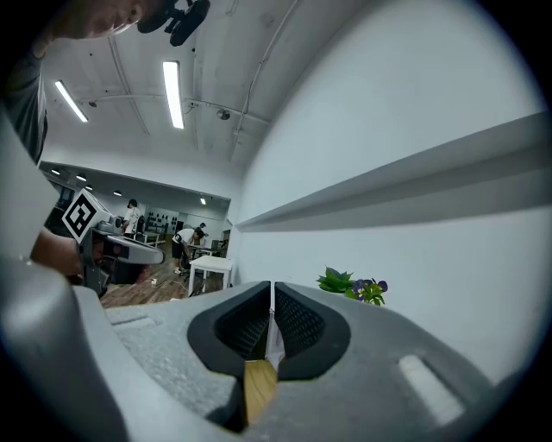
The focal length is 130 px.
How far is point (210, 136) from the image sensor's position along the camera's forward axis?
245.3 cm

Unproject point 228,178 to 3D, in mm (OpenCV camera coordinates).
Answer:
(-1166, -1043, 3105)

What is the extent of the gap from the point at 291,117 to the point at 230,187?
239.8cm

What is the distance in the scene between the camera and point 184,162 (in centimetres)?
265.1

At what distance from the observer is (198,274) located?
313.6 cm

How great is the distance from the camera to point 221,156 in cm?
309.4

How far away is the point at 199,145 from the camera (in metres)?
2.686

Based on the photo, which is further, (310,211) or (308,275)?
(310,211)

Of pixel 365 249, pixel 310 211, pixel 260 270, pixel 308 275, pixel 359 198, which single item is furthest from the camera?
pixel 260 270

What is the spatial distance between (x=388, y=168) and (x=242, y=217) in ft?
6.686

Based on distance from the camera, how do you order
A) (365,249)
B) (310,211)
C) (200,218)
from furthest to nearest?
(200,218), (310,211), (365,249)

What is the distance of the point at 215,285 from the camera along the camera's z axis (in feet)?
8.842

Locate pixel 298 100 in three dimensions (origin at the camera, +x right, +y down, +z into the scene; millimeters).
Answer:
(232, -1133, 975)

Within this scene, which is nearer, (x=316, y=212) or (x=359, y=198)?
(x=359, y=198)

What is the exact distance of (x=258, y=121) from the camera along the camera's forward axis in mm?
1795

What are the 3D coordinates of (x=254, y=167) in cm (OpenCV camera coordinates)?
(-35.4, -89.9, 216.1)

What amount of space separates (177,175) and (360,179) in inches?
136.85

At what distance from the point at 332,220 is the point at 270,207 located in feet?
1.845

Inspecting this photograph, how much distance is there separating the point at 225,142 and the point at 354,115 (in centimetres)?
299.1

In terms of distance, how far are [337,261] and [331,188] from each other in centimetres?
34.6

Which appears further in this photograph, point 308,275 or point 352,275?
point 308,275

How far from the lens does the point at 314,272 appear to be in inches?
27.93

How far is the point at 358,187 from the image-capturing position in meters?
0.481
